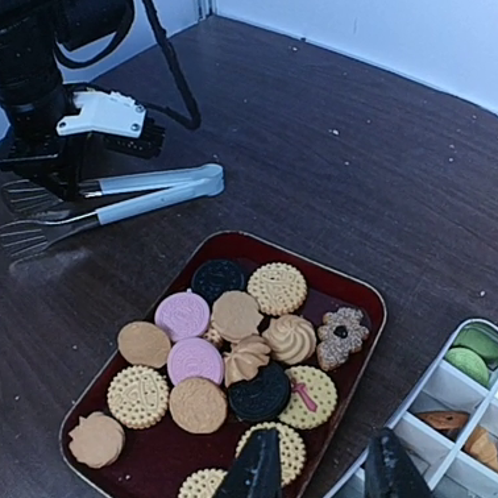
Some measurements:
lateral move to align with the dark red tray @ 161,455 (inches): 4.3 left
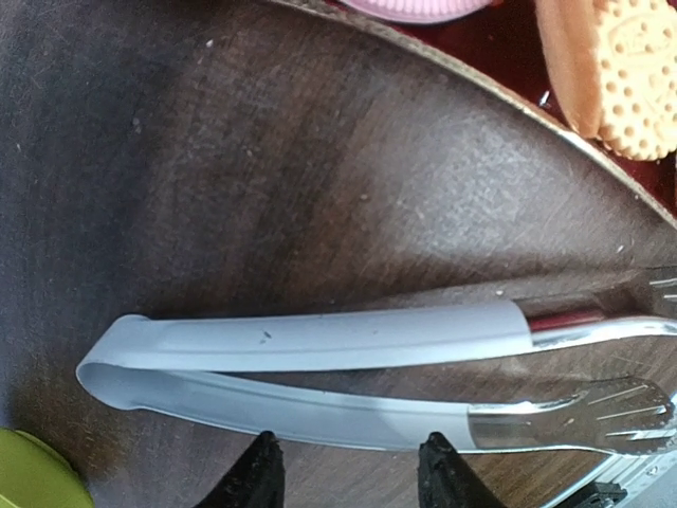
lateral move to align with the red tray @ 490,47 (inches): 1.2 right
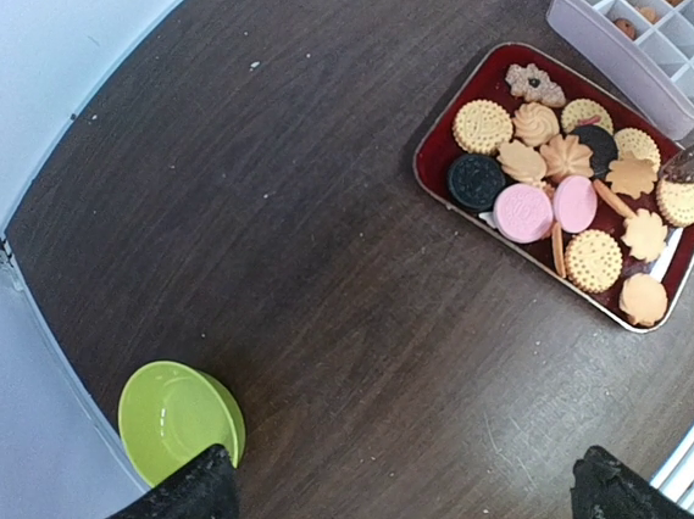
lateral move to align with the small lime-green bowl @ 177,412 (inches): 7.5 left
